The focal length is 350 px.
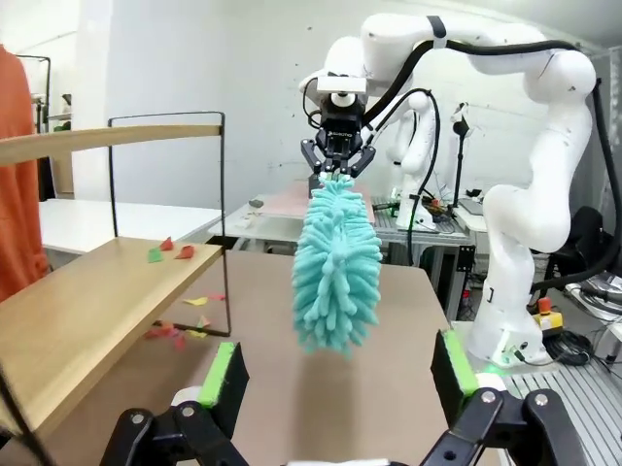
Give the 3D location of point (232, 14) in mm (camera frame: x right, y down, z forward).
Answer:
(-823, -2278, 2768)

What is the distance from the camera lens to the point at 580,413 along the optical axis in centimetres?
52.4

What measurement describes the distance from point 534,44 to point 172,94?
7.611ft

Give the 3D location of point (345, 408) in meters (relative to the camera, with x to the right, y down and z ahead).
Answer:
(0.035, 0.205, 0.424)

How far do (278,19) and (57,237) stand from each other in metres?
2.845

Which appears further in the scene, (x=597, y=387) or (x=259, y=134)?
(x=259, y=134)

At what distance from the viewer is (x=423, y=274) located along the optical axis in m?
0.857

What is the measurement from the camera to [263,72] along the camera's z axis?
2.977 metres

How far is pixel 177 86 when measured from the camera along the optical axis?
86.52 inches

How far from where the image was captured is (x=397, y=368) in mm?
506

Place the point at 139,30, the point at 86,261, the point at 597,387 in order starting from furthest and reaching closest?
1. the point at 139,30
2. the point at 597,387
3. the point at 86,261

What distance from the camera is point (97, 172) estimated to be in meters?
1.649

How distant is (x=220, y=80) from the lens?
115.33 inches

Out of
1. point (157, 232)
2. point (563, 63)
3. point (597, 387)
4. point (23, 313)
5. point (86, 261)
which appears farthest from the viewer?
point (157, 232)

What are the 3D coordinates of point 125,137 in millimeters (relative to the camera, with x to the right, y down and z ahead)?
(-191, -113, 300)

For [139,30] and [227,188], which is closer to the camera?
[139,30]

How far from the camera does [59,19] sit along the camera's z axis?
2474 millimetres

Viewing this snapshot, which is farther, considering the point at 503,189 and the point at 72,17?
the point at 72,17

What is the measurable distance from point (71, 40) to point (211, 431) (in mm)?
4329

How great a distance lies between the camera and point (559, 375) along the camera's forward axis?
2.125 ft

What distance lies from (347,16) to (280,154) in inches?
59.73

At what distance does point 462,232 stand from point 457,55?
6.871 ft

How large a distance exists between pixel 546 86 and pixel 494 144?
2.901 meters
